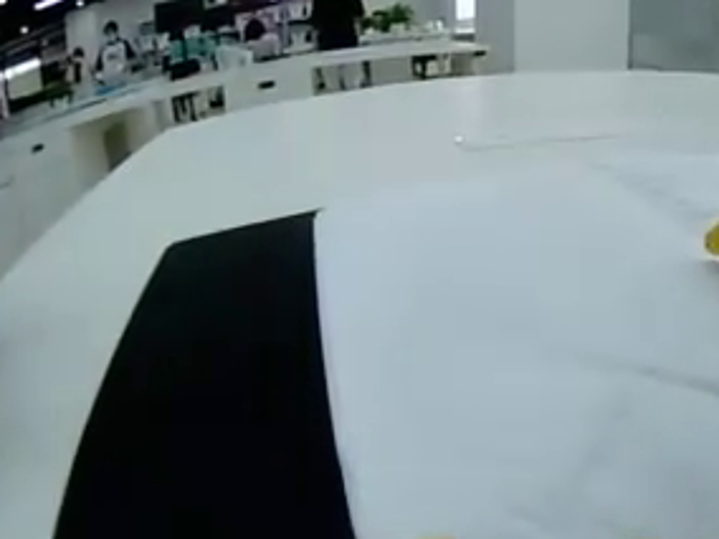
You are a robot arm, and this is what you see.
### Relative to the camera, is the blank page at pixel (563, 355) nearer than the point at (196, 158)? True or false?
True

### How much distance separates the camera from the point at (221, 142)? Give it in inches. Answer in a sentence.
The depth of the point at (221, 142) is 27.9 in.

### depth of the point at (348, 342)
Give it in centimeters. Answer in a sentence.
Seen from the camera, the point at (348, 342) lies at a depth of 21.4 cm.

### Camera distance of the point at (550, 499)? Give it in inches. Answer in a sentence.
The depth of the point at (550, 499) is 4.9 in.

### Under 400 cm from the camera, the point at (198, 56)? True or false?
False

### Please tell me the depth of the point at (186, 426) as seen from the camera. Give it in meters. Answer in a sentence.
In this image, the depth of the point at (186, 426) is roughly 0.188 m.

